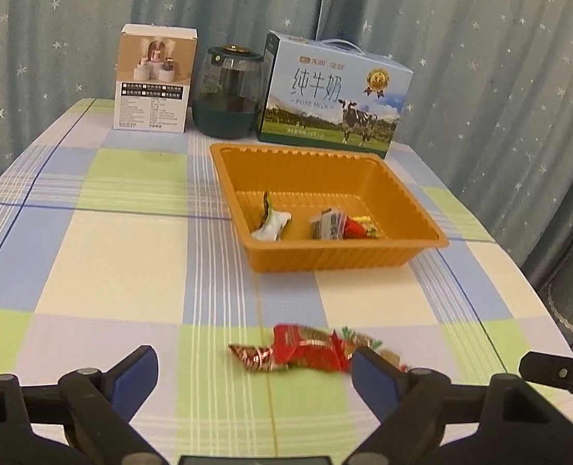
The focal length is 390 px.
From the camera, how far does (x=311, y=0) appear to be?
706 mm

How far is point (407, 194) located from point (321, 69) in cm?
29.2

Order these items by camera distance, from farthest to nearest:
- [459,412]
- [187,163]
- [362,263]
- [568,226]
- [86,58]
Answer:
[568,226] > [86,58] > [187,163] > [362,263] > [459,412]

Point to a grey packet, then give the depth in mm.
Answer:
(327, 227), 476 mm

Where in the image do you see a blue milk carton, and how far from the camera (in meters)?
(332, 96), 0.693 meters

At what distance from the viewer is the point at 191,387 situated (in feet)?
0.962

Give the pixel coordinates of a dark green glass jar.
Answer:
(228, 93)

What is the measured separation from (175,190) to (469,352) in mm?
432

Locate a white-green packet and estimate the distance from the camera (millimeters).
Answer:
(274,224), 463 millimeters

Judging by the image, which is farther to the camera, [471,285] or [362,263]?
[471,285]

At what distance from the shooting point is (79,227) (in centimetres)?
41.1

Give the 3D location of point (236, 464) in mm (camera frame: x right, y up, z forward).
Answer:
(-8, -40, 57)

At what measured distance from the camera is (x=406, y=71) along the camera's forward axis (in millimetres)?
685

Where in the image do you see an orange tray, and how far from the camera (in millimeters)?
(307,253), 411 millimeters

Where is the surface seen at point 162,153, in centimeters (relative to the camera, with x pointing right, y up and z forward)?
(-19.9, 13.2, 60.0)

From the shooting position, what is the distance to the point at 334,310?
0.409 metres

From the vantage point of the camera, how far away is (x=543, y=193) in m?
1.129

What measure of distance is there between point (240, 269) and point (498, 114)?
40.87 inches

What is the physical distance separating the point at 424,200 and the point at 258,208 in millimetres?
336

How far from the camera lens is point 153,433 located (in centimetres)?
25.0

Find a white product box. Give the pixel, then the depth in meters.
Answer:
[155,78], 0.605 meters

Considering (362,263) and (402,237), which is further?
(402,237)

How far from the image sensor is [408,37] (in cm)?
83.2
